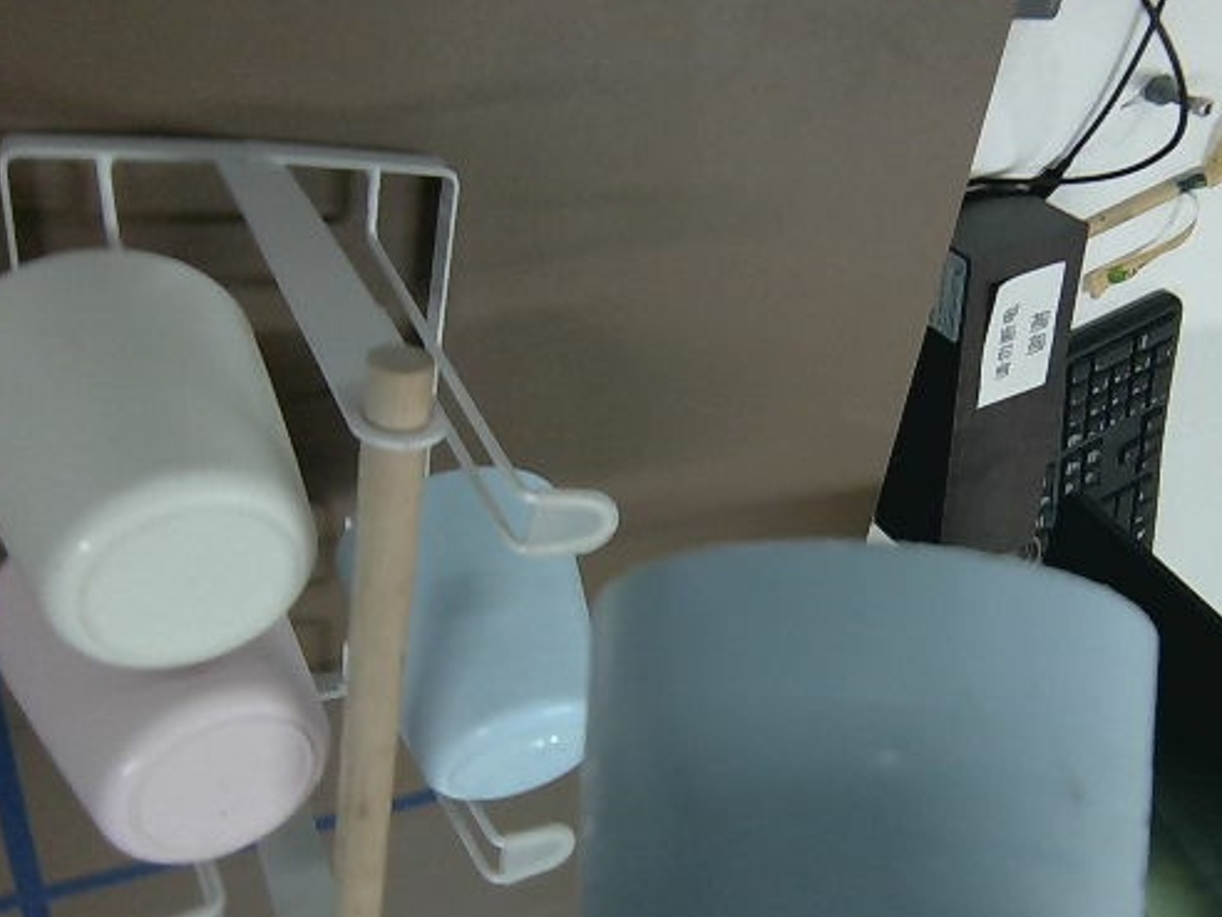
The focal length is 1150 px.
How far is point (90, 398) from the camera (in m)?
0.251
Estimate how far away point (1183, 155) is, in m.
0.718
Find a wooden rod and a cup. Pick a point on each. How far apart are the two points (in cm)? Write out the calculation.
Wooden rod: at (398, 398), depth ~ 23.2 cm
Cup: at (100, 386), depth ~ 25.3 cm
Offset in the image plane ~ 7.2 cm
Depth offset = 25.3 - 23.2 = 2.1 cm
Straight-line distance = sqrt(offset in the image plane**2 + depth offset**2) = sqrt(7.2**2 + 2.1**2) = 7.5 cm
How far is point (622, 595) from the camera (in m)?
0.113
